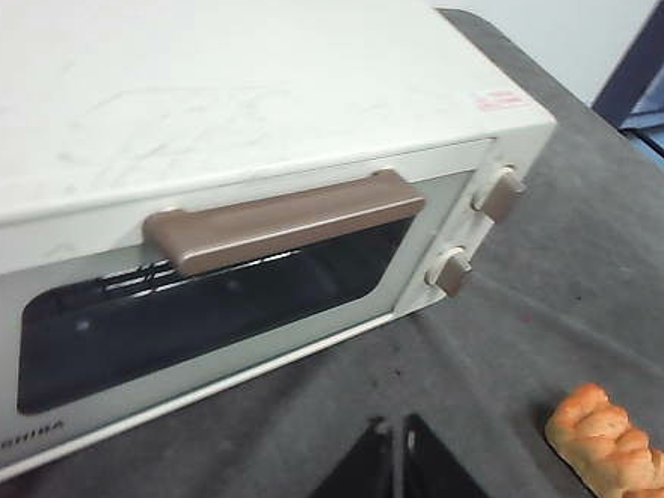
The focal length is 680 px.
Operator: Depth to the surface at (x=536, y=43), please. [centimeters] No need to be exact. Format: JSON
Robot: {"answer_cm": 129}
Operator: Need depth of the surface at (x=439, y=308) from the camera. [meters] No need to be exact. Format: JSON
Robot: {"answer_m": 0.58}
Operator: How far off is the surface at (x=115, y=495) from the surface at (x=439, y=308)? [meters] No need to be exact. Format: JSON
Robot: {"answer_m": 0.30}
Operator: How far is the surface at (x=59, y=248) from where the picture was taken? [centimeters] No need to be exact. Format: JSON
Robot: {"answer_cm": 25}
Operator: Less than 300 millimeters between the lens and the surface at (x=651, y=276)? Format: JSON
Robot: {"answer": false}
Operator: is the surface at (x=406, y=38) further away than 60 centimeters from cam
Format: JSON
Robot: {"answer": false}
